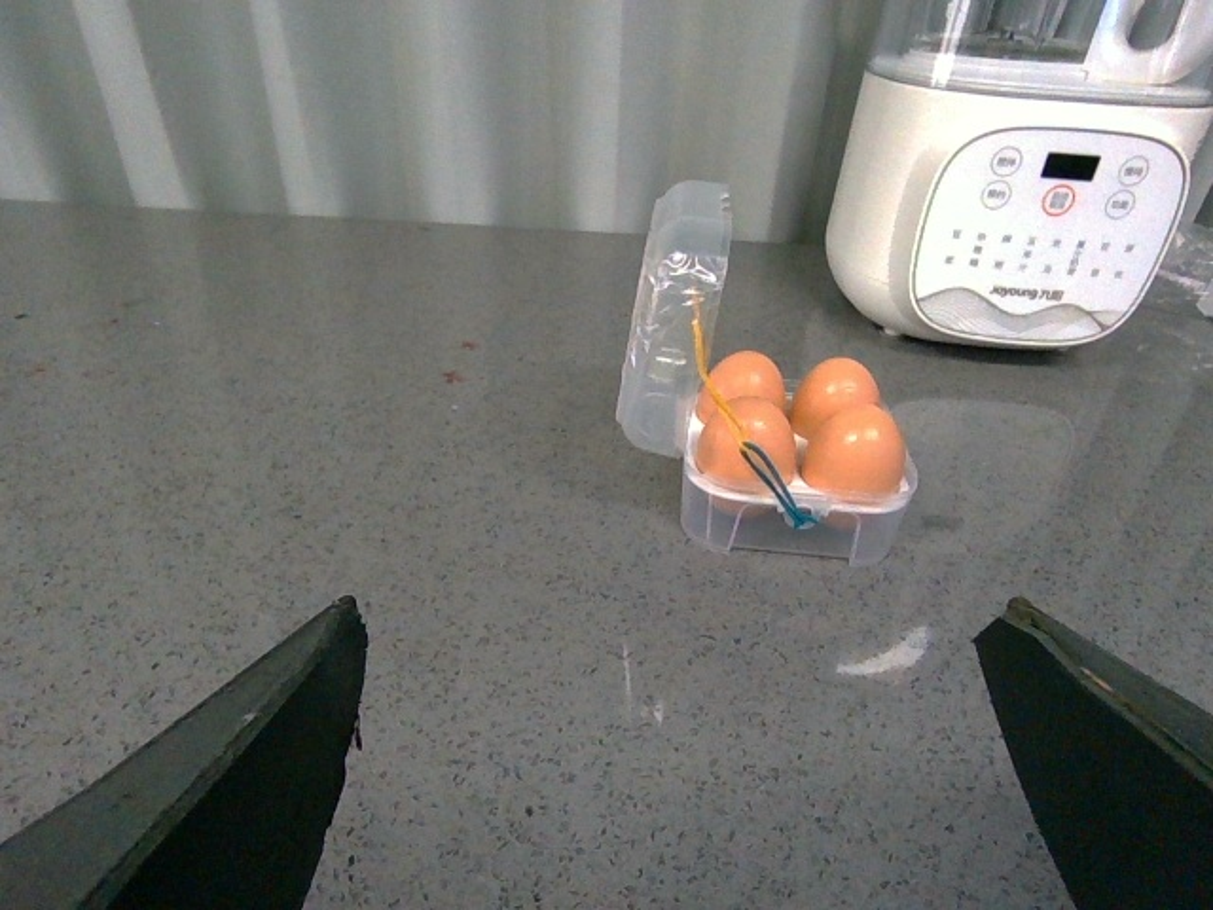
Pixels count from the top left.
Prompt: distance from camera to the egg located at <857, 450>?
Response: 0.308 meters.

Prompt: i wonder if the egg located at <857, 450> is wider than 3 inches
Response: No

